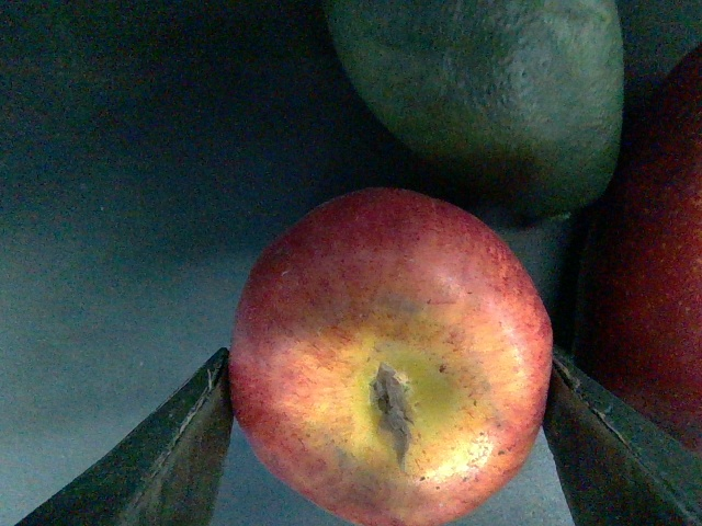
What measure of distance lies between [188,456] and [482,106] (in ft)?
0.273

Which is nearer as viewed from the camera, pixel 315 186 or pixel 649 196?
pixel 649 196

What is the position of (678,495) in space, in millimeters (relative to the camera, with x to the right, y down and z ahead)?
(46, 32, 61)

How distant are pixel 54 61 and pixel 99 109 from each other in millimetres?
19

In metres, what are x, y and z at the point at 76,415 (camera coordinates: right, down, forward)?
(-0.092, 0.050, 0.145)

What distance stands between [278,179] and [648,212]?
0.313ft

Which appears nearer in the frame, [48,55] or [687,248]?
[687,248]

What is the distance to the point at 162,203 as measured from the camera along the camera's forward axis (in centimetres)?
13.5

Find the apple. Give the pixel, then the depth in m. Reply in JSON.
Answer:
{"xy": [384, 350], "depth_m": 0.075}

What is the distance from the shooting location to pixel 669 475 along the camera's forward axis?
2.51 inches

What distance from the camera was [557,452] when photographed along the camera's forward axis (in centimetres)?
9.1

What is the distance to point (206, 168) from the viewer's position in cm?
13.3

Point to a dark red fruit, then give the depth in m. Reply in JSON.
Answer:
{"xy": [658, 241], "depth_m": 0.087}

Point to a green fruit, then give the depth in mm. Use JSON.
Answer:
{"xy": [484, 99], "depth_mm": 83}

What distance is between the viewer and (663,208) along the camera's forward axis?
0.286 ft

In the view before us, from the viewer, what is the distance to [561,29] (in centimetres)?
7.7

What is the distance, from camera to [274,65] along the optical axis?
129 mm

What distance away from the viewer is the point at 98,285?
5.49 inches

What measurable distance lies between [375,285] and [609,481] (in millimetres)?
53
